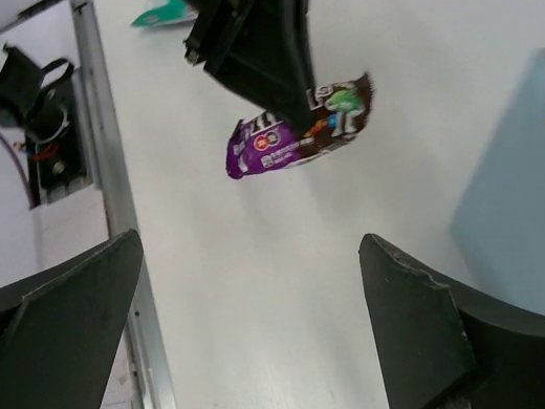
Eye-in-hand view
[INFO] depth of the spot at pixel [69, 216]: 56.1 centimetres.
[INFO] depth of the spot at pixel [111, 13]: 71.0 centimetres.
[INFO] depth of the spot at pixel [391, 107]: 49.7 centimetres.
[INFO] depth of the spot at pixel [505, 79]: 47.4 centimetres.
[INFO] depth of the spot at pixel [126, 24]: 68.8 centimetres.
